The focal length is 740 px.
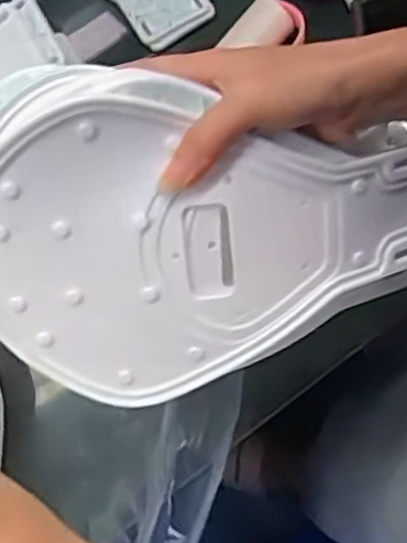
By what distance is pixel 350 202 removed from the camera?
392 mm

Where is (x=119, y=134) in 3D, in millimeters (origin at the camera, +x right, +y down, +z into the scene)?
(-41, -66, 354)

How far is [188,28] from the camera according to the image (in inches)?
26.32

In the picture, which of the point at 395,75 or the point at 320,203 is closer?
the point at 395,75

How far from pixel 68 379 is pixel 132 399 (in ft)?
0.122

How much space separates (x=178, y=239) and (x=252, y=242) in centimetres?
3.9

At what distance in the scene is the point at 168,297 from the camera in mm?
397

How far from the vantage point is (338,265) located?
0.404 m

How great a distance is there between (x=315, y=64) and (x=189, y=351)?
0.167 metres

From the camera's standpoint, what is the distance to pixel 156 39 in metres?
0.665

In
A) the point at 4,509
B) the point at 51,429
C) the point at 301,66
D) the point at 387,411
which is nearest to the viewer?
the point at 4,509

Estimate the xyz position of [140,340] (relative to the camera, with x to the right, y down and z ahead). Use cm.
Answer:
(-3.4, 3.6, 41.1)

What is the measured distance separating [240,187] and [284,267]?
0.053 meters

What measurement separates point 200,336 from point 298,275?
0.202 feet

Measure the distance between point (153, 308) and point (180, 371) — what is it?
4.2 cm

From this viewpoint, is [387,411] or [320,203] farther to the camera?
[387,411]

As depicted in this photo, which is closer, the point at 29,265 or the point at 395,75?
the point at 395,75

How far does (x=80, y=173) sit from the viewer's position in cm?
36.1

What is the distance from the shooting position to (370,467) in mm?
674

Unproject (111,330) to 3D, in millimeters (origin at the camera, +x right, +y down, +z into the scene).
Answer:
(-49, 31, 410)

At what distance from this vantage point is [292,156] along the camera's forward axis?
14.58 inches

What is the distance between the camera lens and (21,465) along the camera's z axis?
64.4 centimetres

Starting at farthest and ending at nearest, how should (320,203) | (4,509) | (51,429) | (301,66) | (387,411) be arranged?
(387,411) → (51,429) → (320,203) → (301,66) → (4,509)
